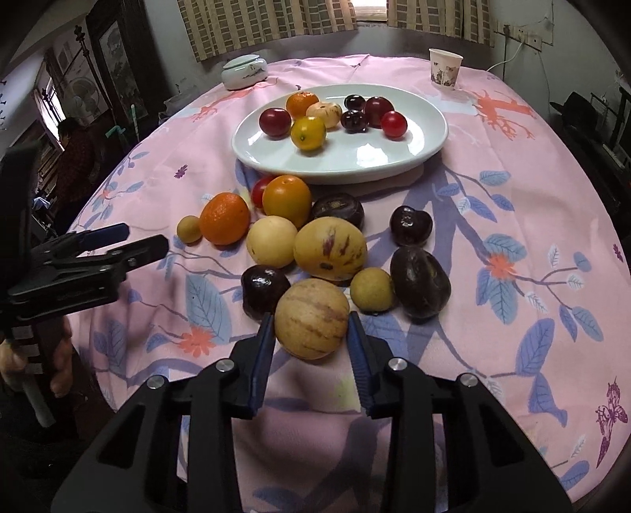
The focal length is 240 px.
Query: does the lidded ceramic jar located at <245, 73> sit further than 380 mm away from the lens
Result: yes
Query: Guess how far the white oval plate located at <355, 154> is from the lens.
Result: 237 mm
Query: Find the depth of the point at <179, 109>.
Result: 922 mm
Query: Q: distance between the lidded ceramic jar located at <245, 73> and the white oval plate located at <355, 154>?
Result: 514 mm
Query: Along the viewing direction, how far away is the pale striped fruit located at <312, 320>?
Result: 114 mm
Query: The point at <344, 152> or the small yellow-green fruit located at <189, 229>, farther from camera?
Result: the point at <344, 152>
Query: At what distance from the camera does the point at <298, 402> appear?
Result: 119 mm
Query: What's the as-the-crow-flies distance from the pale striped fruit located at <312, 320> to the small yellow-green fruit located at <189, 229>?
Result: 152 mm
